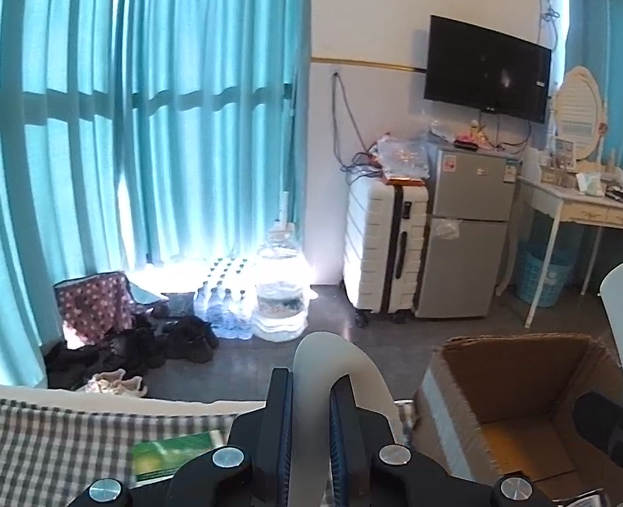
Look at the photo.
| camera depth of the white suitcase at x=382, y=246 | 167cm |
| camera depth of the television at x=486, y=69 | 171cm |
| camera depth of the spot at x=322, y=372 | 11cm |
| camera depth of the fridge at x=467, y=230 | 166cm |
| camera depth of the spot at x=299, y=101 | 183cm |
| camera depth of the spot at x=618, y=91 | 176cm |
